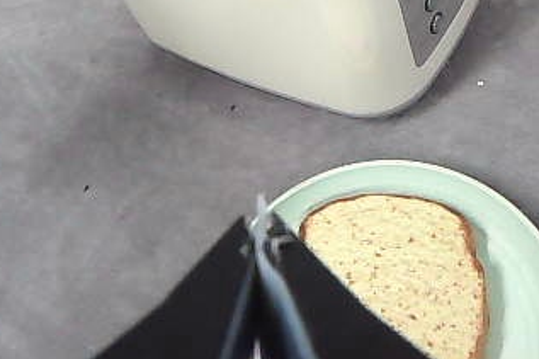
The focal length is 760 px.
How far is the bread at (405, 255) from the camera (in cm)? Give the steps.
Physical size ≈ 10.8 cm
Edges: (337, 201), (486, 319)
Size in the image = √((486 - 337)² + (319 - 201)²) = 190 px
Distance = focal length × physical size / size in the image = 760 × 10.8 / 190 = 43.2 cm
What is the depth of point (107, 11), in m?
0.68
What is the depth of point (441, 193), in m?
0.45
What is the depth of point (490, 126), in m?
0.49
